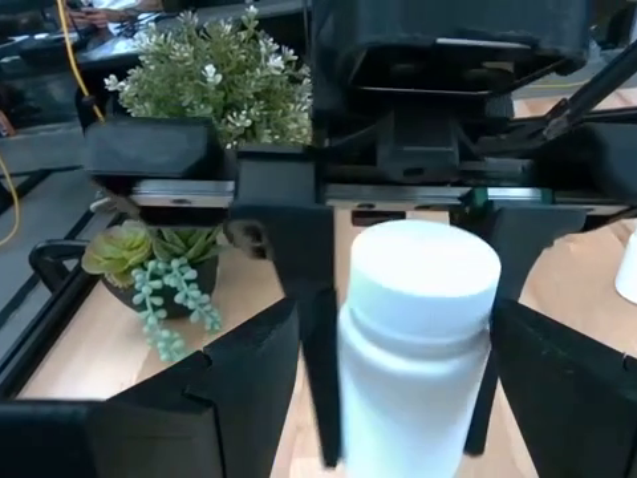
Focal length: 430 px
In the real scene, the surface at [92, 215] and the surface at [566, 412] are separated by 258.6 centimeters, point to point.
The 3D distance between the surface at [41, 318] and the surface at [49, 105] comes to 344.2 centimeters.
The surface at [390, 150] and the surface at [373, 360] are 5.7 centimeters apart.
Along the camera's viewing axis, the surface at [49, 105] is 322.7 centimeters out.
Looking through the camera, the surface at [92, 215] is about 233.7 centimeters away.
